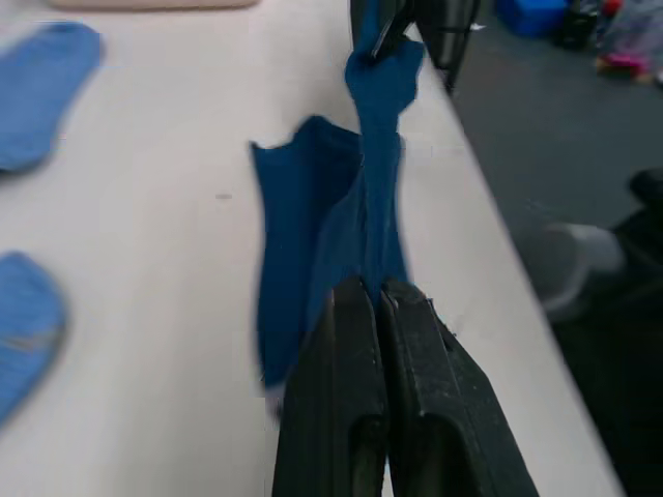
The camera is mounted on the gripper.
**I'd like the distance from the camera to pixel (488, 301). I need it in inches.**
About 8.2 inches

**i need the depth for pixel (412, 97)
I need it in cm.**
About 14.3 centimeters

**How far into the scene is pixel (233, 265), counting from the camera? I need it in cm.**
About 21.6 centimeters

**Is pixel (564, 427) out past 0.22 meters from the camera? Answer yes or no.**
No

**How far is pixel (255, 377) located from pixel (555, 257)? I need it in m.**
About 0.284 meters

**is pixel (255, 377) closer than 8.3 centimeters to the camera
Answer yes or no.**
No

